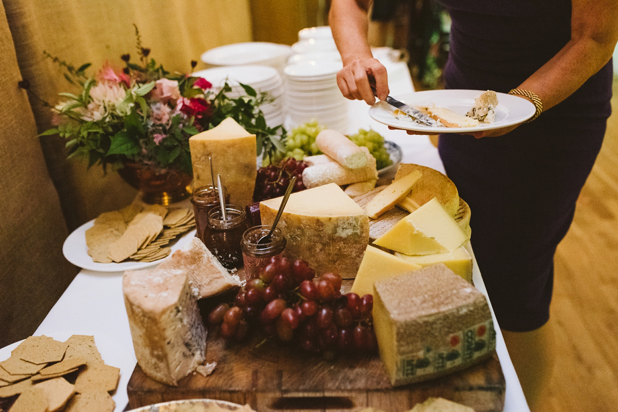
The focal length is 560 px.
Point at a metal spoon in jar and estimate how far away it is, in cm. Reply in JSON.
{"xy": [278, 212], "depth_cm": 73.6}
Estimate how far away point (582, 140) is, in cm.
102.5
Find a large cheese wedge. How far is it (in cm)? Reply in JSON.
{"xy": [430, 325], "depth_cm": 60.8}
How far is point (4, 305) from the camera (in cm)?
97.3
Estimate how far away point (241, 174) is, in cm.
95.6
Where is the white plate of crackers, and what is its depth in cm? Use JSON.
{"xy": [129, 238], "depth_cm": 93.1}
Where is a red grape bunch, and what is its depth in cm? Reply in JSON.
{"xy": [298, 309], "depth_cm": 66.7}
